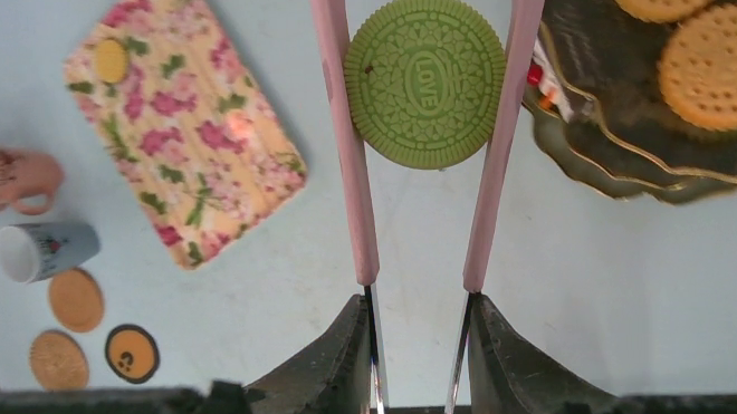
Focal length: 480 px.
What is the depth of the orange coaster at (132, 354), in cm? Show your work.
True size ≈ 8.3 cm
Edges: (110, 332), (153, 374)
Apparent size = sqrt((153 - 110)^2 + (374 - 332)^2) = 60 px
Depth = focal length * true size / apparent size = 480 * 8.3 / 60 = 66.4 cm
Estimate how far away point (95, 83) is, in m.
0.575
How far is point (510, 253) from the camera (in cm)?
47.8
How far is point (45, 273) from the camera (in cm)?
55.4
